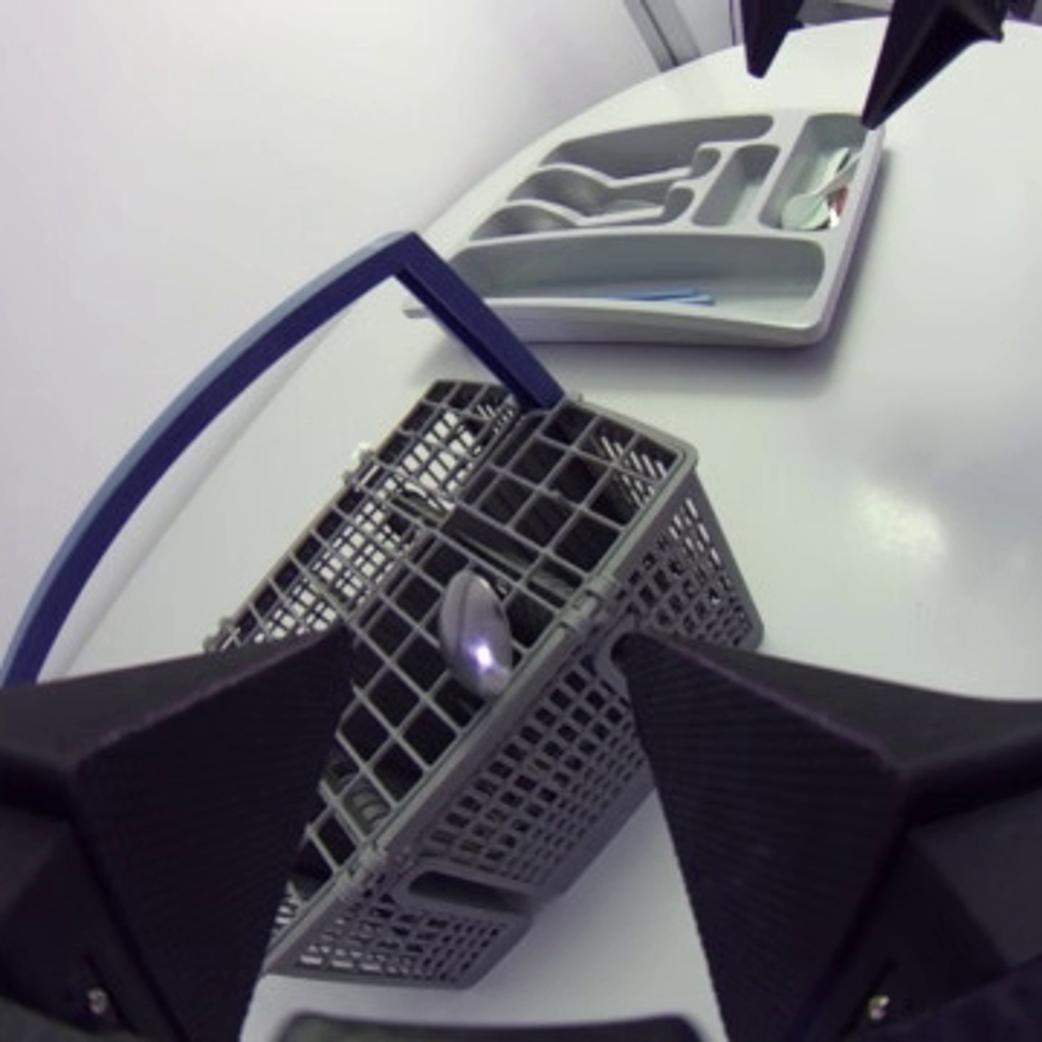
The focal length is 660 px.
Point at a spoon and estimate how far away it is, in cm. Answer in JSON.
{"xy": [473, 623], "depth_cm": 16.3}
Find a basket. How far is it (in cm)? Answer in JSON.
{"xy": [479, 791], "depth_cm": 18.3}
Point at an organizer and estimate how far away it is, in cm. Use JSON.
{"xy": [635, 250], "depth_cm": 45.4}
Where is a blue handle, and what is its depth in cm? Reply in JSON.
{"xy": [403, 259], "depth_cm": 19.5}
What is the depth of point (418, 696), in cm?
18.8
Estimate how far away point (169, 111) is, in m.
0.621
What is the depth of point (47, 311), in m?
0.584
